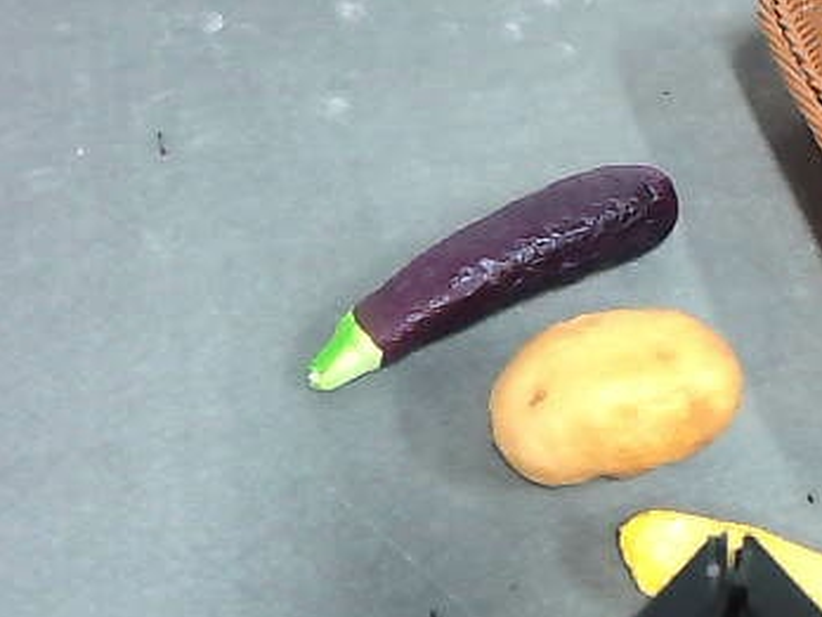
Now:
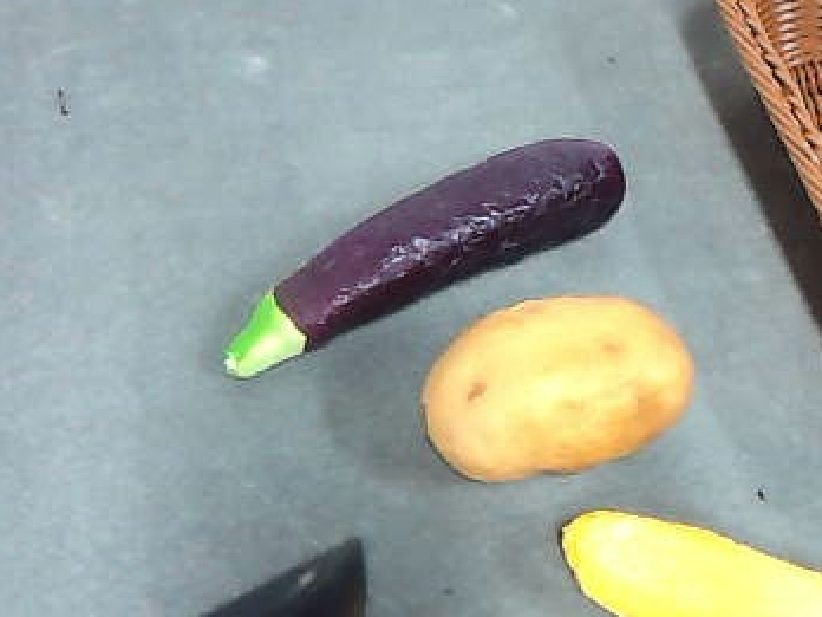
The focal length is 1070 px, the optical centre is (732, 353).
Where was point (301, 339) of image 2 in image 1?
[378, 354]
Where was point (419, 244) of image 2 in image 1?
[486, 265]
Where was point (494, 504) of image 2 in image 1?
[556, 506]
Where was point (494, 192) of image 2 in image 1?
[555, 216]
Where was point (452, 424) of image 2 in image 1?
[515, 430]
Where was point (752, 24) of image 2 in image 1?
[798, 53]
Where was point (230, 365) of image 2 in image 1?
[313, 379]
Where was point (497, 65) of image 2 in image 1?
[558, 99]
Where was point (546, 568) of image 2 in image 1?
[605, 566]
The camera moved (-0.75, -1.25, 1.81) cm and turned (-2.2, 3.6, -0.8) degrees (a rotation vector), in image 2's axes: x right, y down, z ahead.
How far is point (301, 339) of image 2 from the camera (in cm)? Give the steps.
Same point in image 1: (378, 354)
Lens distortion: small
Without the rotation = (378, 354) rotated by (2.2, -3.6, 0.8) degrees = (302, 307)
Parallax in y = 307 - 339 = -32 px
Pixels from centre = 307 - 353 = -46 px
Depth = (focal length * move down - pixels from centre * move ahead) / parallax = (1070 * (-1.25) - (-46) * 1.81) / (-32) = (-1337.5 - (-83.26)) / (-32) = -1254.24 / (-32) = 39.2 cm
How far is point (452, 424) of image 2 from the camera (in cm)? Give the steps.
Same point in image 1: (515, 430)
Lens distortion: small
Without the rotation = (515, 430) rotated by (2.2, -3.6, 0.8) degrees = (444, 386)
Parallax in y = 386 - 424 = -38 px
Pixels from centre = 386 - 353 = 33 px
Depth = (focal length * move down - pixels from centre * move ahead) / parallax = (1070 * (-1.25) - 33 * 1.81) / (-38) = (-1337.5 - 59.73) / (-38) = -1397.23 / (-38) = 36.8 cm
